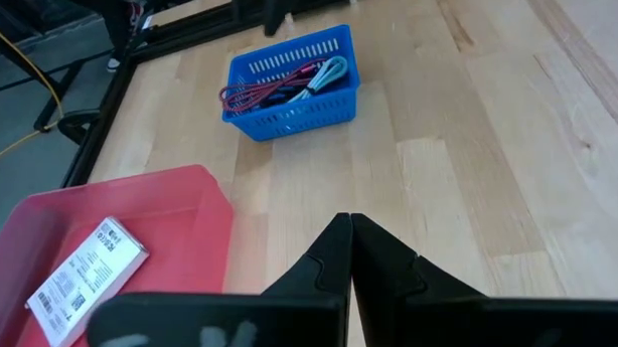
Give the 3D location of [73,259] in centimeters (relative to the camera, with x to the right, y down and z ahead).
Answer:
(-26.1, 9.6, 36.0)

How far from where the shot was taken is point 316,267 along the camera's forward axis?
68mm

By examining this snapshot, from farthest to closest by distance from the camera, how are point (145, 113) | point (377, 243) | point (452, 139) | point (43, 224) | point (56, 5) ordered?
point (56, 5), point (145, 113), point (43, 224), point (452, 139), point (377, 243)

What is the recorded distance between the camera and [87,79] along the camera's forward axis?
2475mm

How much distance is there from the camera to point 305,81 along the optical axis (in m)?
0.389

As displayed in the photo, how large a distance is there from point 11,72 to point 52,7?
0.715 m

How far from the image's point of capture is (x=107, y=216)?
15.46 inches

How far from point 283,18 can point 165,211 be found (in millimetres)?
251

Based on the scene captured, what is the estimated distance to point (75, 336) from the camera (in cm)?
31.7

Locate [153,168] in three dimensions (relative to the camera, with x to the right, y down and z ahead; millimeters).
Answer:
(-207, -7, 434)

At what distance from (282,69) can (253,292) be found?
0.277 m

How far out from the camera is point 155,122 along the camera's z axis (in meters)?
0.492

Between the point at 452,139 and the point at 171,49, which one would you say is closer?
the point at 452,139

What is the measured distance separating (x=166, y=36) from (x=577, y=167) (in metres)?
0.649

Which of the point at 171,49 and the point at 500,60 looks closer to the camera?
the point at 500,60

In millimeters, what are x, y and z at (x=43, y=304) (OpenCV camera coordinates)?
(-275, 136, 336)

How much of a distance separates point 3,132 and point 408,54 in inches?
123.33

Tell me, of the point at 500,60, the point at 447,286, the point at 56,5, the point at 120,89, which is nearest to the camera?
the point at 447,286

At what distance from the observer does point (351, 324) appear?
0.839 feet

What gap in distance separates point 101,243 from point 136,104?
0.265 meters

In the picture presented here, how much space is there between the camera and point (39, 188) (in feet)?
6.210

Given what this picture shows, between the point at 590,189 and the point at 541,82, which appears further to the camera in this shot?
the point at 541,82

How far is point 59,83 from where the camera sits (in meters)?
2.544
